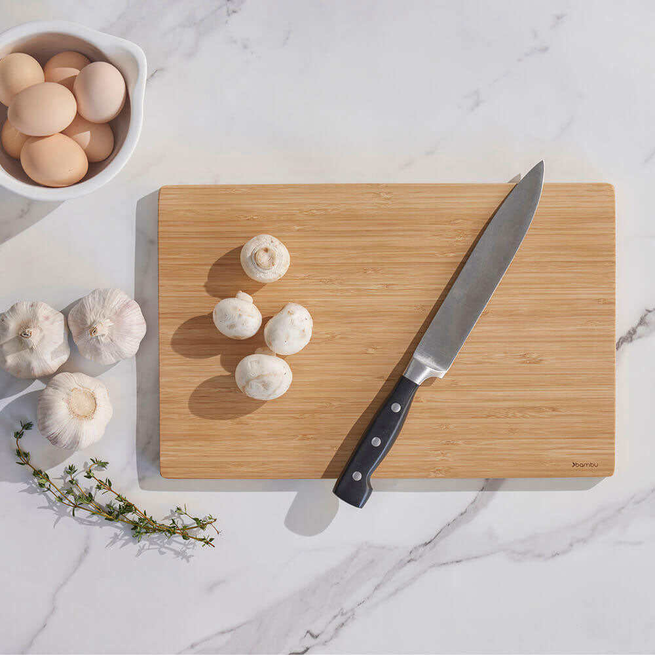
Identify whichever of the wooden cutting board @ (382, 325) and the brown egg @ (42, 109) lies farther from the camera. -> wooden cutting board
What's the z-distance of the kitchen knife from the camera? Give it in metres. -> 0.692
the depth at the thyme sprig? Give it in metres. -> 0.726
